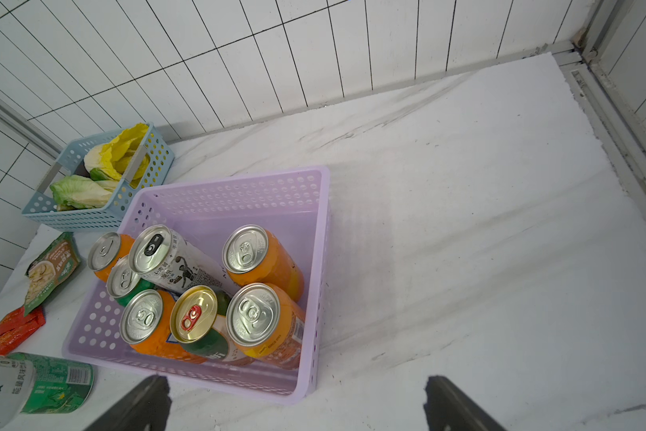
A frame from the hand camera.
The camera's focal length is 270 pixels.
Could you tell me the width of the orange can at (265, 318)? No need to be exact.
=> 74 mm
